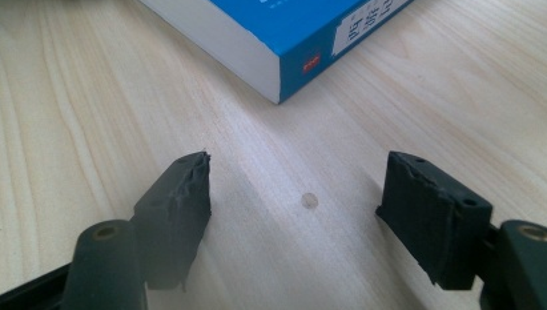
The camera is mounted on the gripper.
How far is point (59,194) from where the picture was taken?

11.2 centimeters, roughly.

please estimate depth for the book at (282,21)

That's 11.5 centimeters.

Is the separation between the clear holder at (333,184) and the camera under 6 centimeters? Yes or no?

I don't see any clear holder in this image.

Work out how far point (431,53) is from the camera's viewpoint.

Depth: 15.0 centimeters.

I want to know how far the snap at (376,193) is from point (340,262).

No snap in view, so I can't say.

